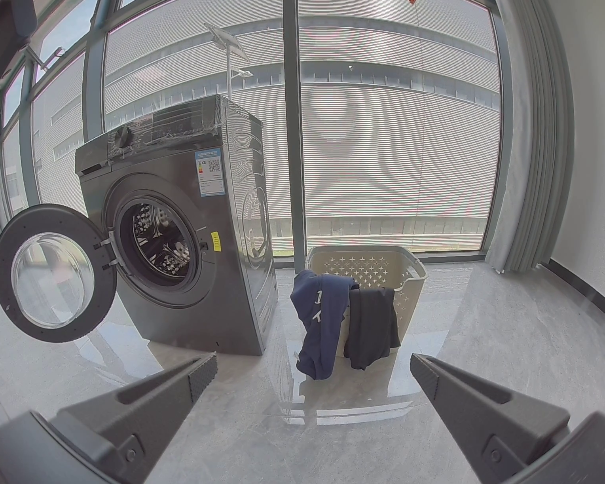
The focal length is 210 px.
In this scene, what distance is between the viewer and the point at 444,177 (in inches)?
45.91

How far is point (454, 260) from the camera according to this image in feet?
4.269

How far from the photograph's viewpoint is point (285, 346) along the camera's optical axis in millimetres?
755

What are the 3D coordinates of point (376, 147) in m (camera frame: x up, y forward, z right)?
(0.566, 1.125, 0.439)

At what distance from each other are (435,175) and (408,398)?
126.7cm

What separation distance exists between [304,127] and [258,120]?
474 millimetres

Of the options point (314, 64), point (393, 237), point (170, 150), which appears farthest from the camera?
point (393, 237)

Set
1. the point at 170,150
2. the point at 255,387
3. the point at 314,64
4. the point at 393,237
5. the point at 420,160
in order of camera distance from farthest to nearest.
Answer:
the point at 393,237 > the point at 420,160 > the point at 314,64 > the point at 255,387 > the point at 170,150

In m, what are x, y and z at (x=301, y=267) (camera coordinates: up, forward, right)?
(-0.159, 1.261, -0.005)

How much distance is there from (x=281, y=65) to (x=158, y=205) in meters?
1.033

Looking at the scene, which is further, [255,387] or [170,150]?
[255,387]

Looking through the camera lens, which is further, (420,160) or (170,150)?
(420,160)

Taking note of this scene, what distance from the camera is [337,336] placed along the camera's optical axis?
22.02 inches

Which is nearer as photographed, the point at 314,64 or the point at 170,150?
the point at 170,150

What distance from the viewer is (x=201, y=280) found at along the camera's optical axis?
580 mm

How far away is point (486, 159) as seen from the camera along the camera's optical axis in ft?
3.575

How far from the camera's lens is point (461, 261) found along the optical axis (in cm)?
129.3

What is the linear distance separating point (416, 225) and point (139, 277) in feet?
5.109

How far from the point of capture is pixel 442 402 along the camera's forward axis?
0.203 ft

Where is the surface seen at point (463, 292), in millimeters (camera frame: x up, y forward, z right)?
(-282, 960, 922)

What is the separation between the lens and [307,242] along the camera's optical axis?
136.0cm

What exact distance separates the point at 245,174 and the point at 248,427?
75.3cm

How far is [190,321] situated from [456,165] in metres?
1.712
